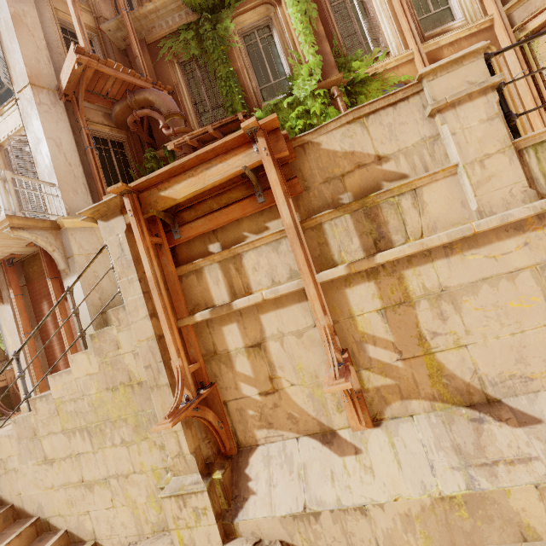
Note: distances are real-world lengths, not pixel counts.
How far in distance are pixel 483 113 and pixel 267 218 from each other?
2509 millimetres

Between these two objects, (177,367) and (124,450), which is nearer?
(177,367)

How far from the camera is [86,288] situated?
22.0ft

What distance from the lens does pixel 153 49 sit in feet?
30.3

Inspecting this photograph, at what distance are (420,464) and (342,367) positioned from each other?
4.51 feet

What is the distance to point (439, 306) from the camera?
2.97 meters

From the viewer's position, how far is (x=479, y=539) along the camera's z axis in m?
2.55

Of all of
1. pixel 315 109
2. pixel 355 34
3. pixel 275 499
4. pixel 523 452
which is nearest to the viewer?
pixel 523 452

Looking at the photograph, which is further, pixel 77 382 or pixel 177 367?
pixel 77 382

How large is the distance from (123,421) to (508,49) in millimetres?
6437

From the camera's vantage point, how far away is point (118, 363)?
382 cm

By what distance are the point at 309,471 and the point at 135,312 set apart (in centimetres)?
280

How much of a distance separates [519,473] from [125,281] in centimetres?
458

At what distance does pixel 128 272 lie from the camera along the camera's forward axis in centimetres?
344

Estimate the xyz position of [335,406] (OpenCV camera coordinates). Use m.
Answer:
(0.75, 1.59, 3.25)

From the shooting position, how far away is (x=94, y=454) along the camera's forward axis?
394 centimetres

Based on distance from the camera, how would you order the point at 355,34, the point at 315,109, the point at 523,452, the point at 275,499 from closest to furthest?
the point at 523,452
the point at 275,499
the point at 315,109
the point at 355,34

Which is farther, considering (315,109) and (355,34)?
(355,34)

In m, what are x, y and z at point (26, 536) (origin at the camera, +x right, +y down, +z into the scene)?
(-3.60, 3.84, 3.98)

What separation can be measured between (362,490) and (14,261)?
9.98 metres

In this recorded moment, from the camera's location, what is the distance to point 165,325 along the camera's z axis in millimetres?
3188

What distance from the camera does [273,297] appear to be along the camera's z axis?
3.27m

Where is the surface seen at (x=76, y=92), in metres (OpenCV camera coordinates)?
(-5.54, -5.08, 7.69)
